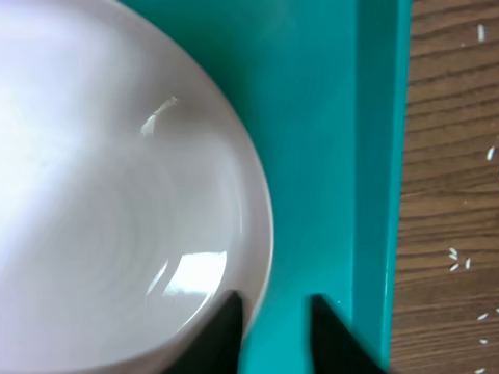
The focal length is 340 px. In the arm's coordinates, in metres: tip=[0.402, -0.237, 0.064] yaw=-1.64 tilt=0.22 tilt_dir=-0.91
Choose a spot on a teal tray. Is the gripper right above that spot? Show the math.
Teal tray: pixel (303, 58)
Going straight down, the gripper lands at: (254, 226)
Offset right in the picture ≈ 0.021 m
Offset up in the picture ≈ 0.070 m
Picture right, in the arm's axes = (cos(yaw), sin(yaw)) = (cos(-1.64), sin(-1.64)) = (-0.069, -0.998)
Picture up, in the arm's axes = (-sin(yaw), cos(yaw)) = (0.998, -0.069)
Move = offset right * picture right + offset up * picture up = 0.021 * (-0.069, -0.998) + 0.070 * (0.998, -0.069) = (0.068, -0.026) m
Goal = tip + move = (0.402, -0.237) + (0.068, -0.026) = (0.470, -0.263) m
Length of the move = sqrt(0.068^2 + (-0.026)^2) = 0.073 m
Lined up (within 0.02 m)? 0.073 >= 0.02, so no
